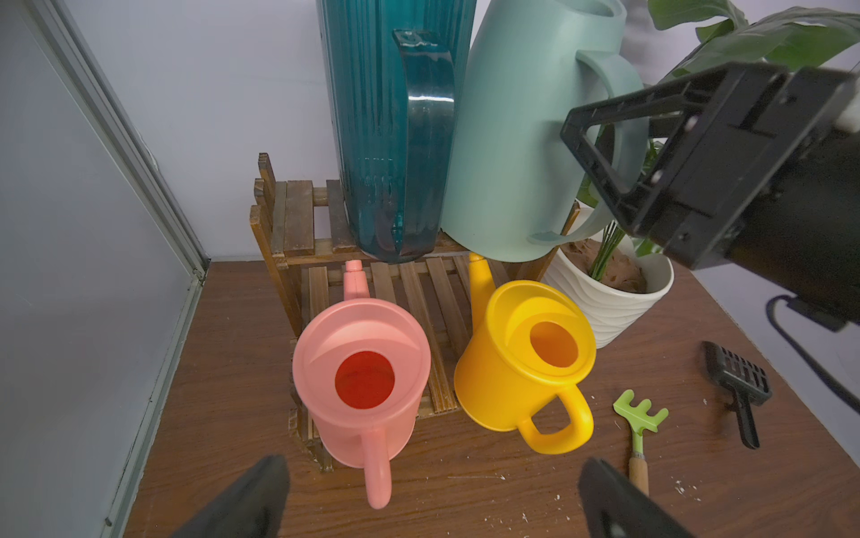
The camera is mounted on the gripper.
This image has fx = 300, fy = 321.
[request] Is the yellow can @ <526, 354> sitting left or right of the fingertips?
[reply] Right
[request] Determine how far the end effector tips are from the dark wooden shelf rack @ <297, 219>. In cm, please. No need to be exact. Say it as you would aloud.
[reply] Twenty-five centimetres
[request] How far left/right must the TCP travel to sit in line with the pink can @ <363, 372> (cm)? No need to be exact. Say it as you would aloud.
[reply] Five centimetres left
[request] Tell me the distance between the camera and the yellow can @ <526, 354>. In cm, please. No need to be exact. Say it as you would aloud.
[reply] Twenty-four centimetres
